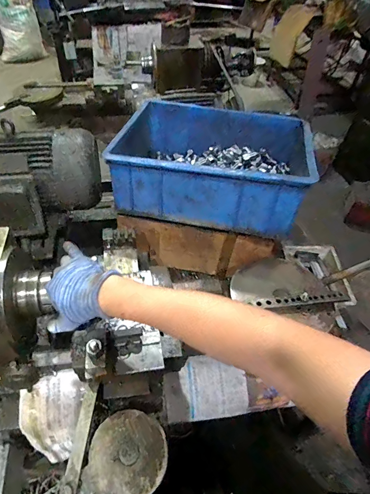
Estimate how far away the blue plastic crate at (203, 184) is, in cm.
72.7
